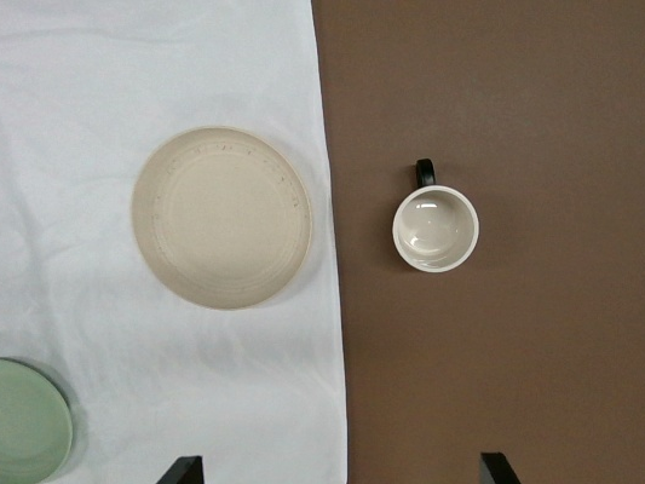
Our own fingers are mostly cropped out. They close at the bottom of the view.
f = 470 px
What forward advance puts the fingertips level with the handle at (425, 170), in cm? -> 41.2cm or so.
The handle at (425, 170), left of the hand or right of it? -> Confirmed: right.
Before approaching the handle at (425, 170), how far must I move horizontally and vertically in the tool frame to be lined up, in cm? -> Go 7.6cm right and 15.8cm up.
